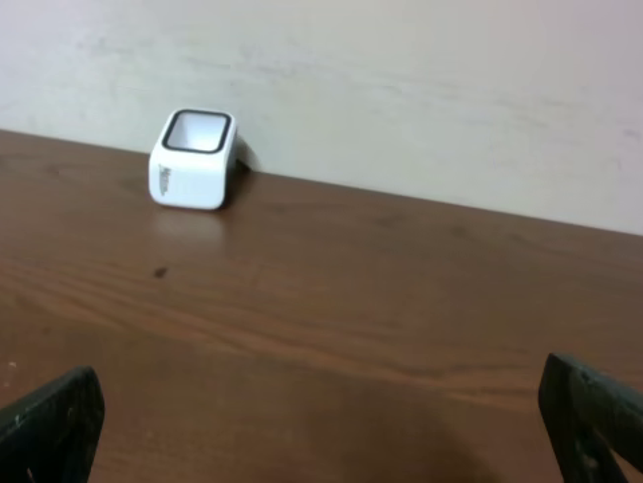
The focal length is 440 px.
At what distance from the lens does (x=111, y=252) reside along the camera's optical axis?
40.9cm

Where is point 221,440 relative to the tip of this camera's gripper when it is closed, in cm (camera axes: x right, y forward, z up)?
(-5.8, 16.4, -8.5)

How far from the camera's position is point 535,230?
1.790ft

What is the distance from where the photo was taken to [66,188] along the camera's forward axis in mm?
512

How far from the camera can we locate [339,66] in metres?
0.521

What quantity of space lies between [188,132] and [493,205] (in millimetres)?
395

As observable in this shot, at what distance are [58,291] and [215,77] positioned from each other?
332mm

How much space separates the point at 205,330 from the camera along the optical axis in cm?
33.6

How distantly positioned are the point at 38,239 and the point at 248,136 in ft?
0.926

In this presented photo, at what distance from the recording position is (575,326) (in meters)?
0.389

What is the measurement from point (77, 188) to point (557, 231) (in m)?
0.594

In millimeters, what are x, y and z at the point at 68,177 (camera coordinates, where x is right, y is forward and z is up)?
(-318, 537, 80)

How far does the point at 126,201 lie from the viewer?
0.498m

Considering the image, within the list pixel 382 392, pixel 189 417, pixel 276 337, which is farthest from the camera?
pixel 276 337

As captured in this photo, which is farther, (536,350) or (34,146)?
(34,146)

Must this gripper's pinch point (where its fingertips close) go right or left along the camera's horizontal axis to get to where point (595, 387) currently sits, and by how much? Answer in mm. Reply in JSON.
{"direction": "right", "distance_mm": 52}

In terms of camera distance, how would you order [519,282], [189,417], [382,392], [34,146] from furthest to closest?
[34,146]
[519,282]
[382,392]
[189,417]

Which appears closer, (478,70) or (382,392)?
(382,392)

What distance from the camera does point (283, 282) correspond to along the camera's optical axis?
15.71 inches

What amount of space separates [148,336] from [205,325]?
4.3 cm

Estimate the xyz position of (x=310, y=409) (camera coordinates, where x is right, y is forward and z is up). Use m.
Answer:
(-0.008, 0.285, -0.110)

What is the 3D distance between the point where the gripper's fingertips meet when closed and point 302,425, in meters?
0.197

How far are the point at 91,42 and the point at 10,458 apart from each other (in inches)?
24.83

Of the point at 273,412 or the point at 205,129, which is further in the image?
the point at 205,129

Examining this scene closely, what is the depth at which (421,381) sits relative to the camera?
31.6cm

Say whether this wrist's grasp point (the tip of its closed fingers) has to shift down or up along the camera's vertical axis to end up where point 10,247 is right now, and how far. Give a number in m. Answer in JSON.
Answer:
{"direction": "up", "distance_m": 0.029}

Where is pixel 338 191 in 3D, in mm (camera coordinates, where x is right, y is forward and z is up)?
(22, 585, 67)
